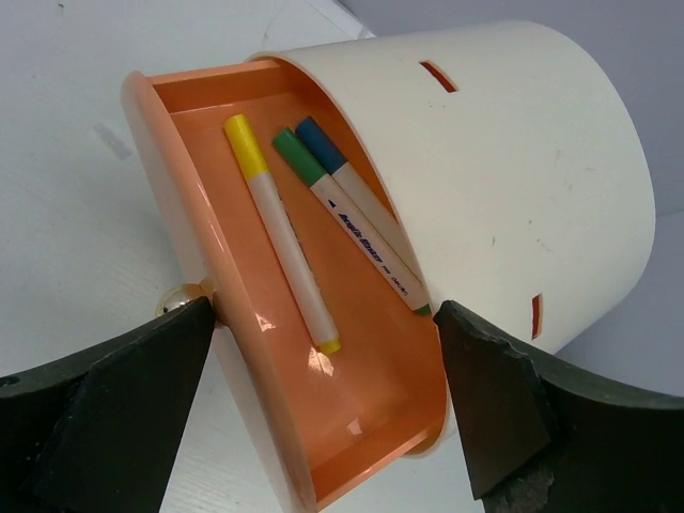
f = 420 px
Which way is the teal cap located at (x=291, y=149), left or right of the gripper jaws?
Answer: left
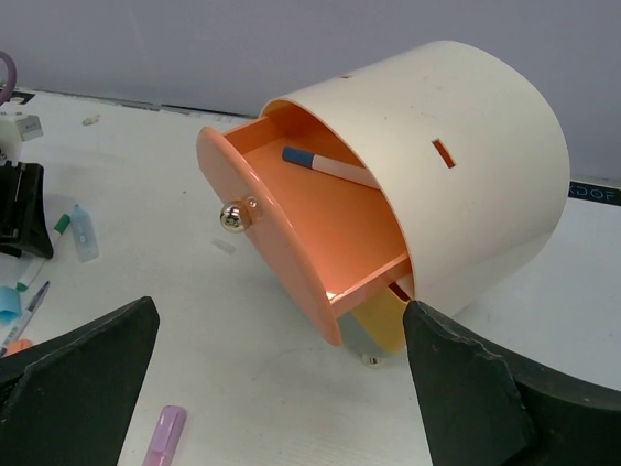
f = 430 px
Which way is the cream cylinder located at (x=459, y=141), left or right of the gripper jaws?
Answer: right
